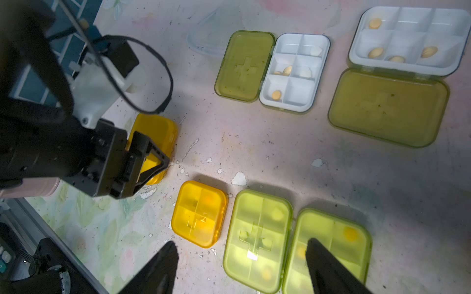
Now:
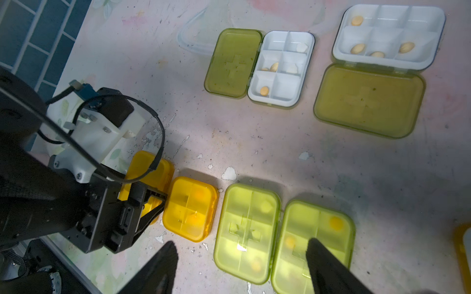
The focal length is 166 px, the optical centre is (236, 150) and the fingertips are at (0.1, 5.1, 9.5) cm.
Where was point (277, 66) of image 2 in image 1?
[290, 69]
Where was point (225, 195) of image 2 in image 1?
[235, 201]
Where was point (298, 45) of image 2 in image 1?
[313, 48]
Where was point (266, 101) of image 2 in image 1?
[278, 105]
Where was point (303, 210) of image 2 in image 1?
[316, 219]
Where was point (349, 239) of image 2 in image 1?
[365, 252]
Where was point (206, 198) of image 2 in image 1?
[216, 203]
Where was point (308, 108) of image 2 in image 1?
[322, 113]
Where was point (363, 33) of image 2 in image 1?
[382, 36]
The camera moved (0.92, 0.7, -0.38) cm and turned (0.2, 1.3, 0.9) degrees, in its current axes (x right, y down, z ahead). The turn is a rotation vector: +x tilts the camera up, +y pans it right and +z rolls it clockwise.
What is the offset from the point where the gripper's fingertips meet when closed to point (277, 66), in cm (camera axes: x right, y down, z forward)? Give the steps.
Same point in image 1: (290, 69)
Lens distortion: small
With the camera's turn undone = (290, 69) rotated by (-0.2, -1.3, -0.9) degrees = (285, 69)
Shift in x = 285 - 277 = 8 px, too small to triangulate
Depth ≈ 22.4 cm
Right of the camera ≈ 5.6 cm
Down from the camera ≈ -10.7 cm
From the fingertips = (right, down, depth) - fingertips = (5.6, -10.7, 22.4) - (0.1, 5.1, 9.5) = (5.5, -15.8, 12.9) cm
Between the fingers? no
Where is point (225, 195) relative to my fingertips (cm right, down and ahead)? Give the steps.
Same point in image 1: (235, 201)
Lens distortion: small
With the camera's turn undone = (235, 201) rotated by (-0.2, -1.3, -0.9) degrees = (232, 202)
Shift in x = 232 - 225 = 7 px, too small to triangulate
Depth ≈ 21.3 cm
Right of the camera ≈ -1.4 cm
Down from the camera ≈ 5.3 cm
From the fingertips = (right, down, depth) - fingertips = (-1.4, 5.3, 21.3) - (0.1, 5.1, 9.5) = (-1.5, 0.2, 11.8) cm
Between the fingers? no
